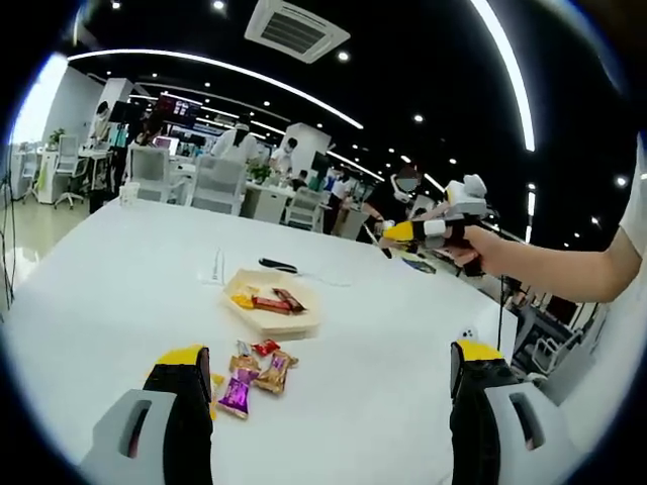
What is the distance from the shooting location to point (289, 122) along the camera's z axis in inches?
209.31

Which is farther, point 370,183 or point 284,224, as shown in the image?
point 370,183

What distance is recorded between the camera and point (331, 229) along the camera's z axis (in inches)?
185.95

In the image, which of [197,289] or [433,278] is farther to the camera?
[433,278]

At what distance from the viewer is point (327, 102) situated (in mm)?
3248

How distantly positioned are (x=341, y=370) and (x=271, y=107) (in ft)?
19.975

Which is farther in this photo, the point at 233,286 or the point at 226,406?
the point at 233,286

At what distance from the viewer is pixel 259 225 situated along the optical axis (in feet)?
3.206

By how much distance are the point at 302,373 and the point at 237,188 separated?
5.717 feet

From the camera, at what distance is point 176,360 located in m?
0.071

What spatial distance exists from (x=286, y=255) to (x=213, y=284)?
1.170 feet

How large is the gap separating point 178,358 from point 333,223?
15.541ft

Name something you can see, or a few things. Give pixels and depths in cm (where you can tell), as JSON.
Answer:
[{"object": "shallow pale container", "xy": [270, 303], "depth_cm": 41.6}, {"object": "white desk", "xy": [121, 283]}]

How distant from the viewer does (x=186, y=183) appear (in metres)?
1.481

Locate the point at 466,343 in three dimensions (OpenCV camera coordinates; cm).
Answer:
(7.5, 5.2, 8.9)

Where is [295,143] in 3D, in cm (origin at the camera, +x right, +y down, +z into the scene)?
(-61.4, -202.0, 381.9)

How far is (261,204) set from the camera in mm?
2747

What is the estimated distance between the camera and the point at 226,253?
59.3 cm
